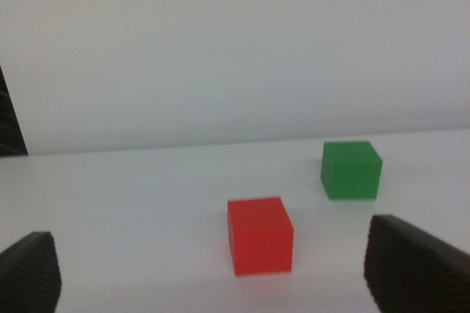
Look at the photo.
Operator: Quick one: depth of the red cube located at (259, 235)? Round it. Say it as you would aloud.
Robot: thirty-three centimetres
Operator: How much is the width of the green cube located at (351, 169)? Round it. Say it as you would aloud.
Robot: six centimetres
Operator: What's the camera depth reading for the green cube located at (351, 169)? Round it. Say it as you would aloud.
Robot: forty-three centimetres
